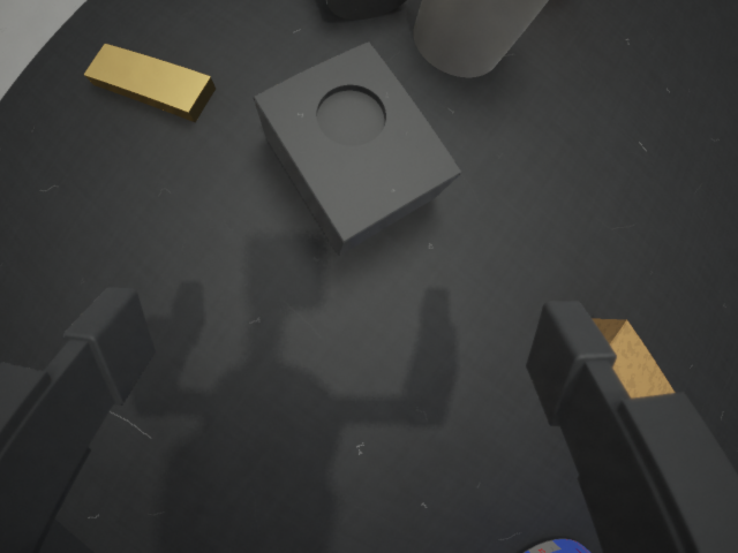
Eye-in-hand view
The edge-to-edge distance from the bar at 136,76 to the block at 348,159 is 39 mm.
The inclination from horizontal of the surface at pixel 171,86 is 0°.
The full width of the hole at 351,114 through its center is 28 mm.
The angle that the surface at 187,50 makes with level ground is 0°.
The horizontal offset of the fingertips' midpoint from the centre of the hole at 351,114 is 84 mm.
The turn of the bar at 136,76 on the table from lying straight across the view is 24°.
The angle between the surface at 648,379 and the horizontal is 0°.
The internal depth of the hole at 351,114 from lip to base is 5 mm.
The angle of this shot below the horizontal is 83°.
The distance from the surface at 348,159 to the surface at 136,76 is 134 mm.
